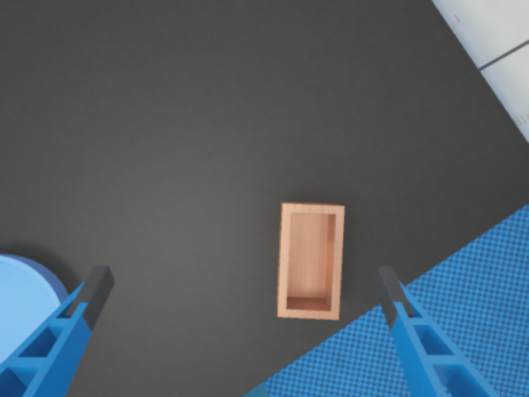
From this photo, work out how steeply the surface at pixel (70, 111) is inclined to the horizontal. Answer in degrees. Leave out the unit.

0

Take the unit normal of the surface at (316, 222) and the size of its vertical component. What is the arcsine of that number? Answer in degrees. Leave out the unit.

90

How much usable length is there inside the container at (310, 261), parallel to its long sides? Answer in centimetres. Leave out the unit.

7.9

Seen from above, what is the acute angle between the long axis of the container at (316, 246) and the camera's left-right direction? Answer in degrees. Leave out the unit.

88

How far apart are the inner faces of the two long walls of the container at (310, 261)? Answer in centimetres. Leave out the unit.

3.7

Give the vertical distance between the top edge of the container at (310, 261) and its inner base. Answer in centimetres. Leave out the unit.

3.1

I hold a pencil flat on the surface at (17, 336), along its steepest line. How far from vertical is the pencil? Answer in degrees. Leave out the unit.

90

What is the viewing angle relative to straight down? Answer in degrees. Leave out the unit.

2

